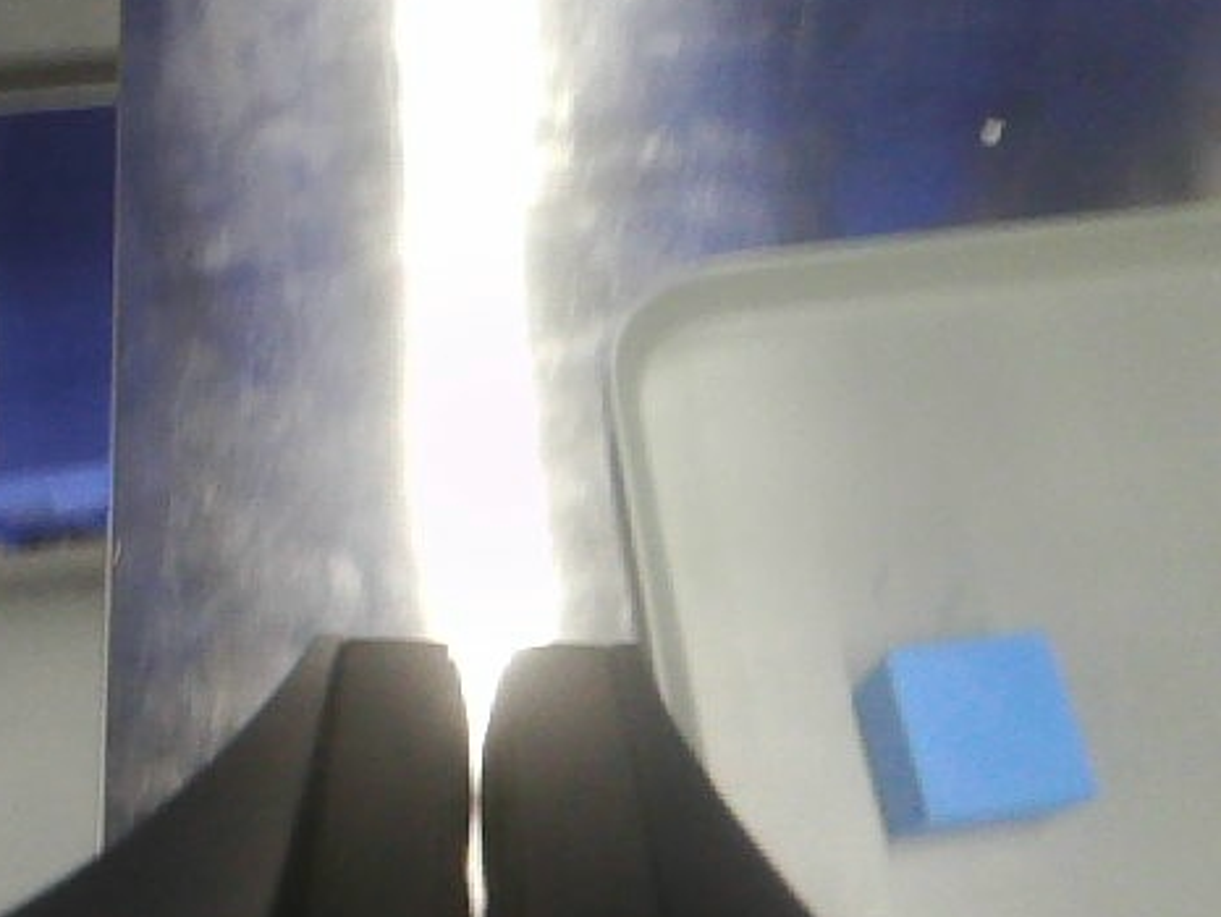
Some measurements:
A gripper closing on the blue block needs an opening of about 4.4cm.
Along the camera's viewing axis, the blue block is 27.0cm out.
